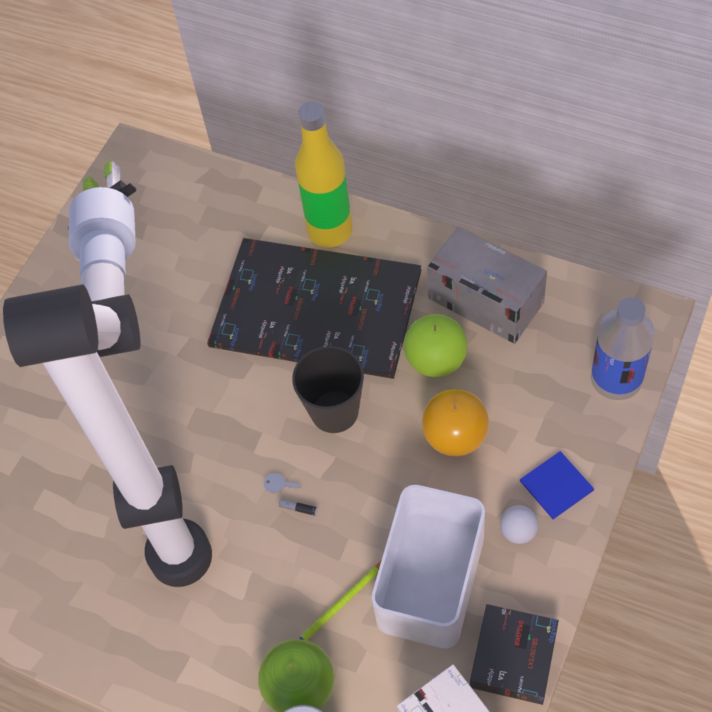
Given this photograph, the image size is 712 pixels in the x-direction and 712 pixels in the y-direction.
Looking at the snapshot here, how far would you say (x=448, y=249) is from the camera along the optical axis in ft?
4.986

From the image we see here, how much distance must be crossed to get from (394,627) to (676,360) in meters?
0.908

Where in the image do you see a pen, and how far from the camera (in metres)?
(341,602), 1.372 metres

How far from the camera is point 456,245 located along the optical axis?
152.2 centimetres

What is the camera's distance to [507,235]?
1.947m

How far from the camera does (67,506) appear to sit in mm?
1466

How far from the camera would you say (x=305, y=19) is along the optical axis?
1.719 meters

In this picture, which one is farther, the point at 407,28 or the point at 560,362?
the point at 407,28

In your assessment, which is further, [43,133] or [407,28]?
[43,133]

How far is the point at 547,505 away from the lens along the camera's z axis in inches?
55.68

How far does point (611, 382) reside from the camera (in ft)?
4.756

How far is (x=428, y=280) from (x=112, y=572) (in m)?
0.515

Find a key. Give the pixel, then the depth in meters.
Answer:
[278,483], 1.456 meters

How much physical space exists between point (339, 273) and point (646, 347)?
412 mm

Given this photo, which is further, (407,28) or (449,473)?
(407,28)

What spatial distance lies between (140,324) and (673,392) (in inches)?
38.94

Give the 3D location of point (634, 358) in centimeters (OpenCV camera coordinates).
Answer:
(31.3, 0.3, 139.6)

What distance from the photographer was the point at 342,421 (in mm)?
1454

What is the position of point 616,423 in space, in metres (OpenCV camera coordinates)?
(0.307, 0.079, 1.466)
